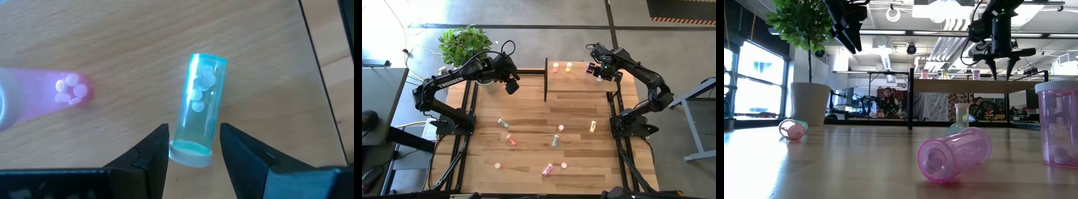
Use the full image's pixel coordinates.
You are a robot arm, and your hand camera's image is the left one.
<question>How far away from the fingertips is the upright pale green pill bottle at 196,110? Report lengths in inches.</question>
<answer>0.5 in</answer>
